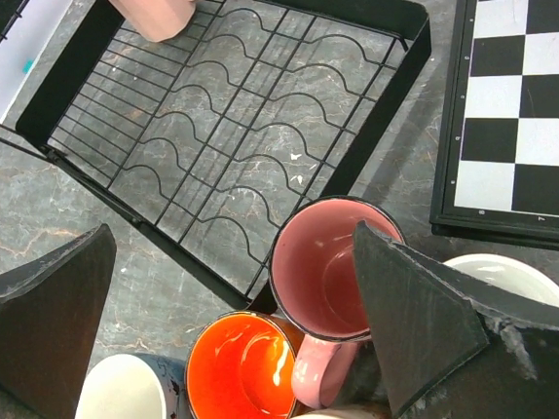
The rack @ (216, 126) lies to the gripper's left.
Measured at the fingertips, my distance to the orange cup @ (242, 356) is 22.6 centimeters.
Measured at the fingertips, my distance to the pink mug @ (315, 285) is 15.5 centimeters.
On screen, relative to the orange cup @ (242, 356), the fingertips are higher.
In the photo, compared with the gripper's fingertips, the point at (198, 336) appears lower.
